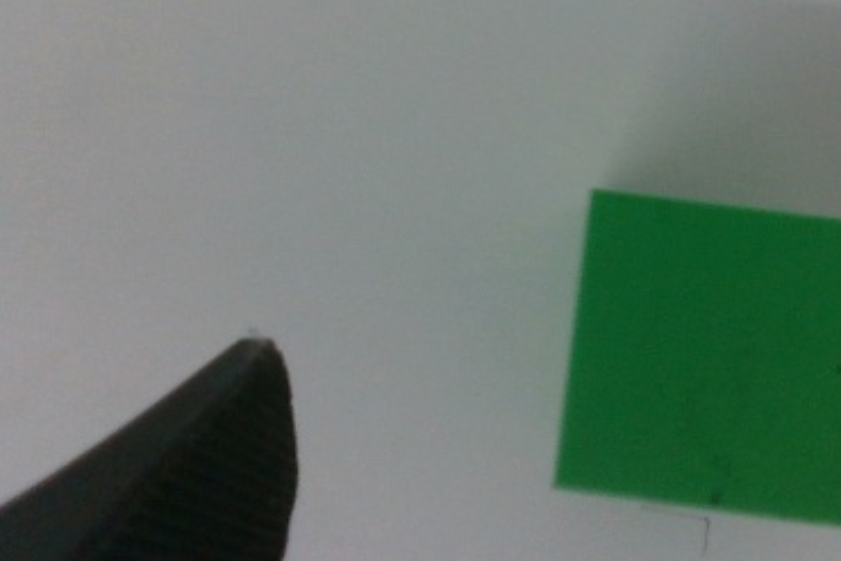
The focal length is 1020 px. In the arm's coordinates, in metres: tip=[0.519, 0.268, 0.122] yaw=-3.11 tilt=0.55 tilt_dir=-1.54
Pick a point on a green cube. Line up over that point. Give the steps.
Green cube: at (726, 291)
Where the gripper would land: (583, 412)
Error right in the image ~ 0.025 m
Error up in the image ~ 0.020 m
Image right, in the arm's axes = (cos(yaw), sin(yaw)) = (cos(-3.11), sin(-3.11)) = (-1.000, -0.032)
Image up, in the arm's axes = (-sin(yaw), cos(yaw)) = (0.032, -1.000)
Move = error right * image right + error up * image up = 0.025 * (-1.000, -0.032) + 0.020 * (0.032, -1.000) = (-0.024, -0.021) m
New position = tip + move = (0.519, 0.268) + (-0.024, -0.021) = (0.495, 0.247) m
Distance to move = sqrt((-0.024)**2 + (-0.021)**2) = 0.032 m
Already lined up (within 0.02 m)? 0.032 >= 0.02, so no
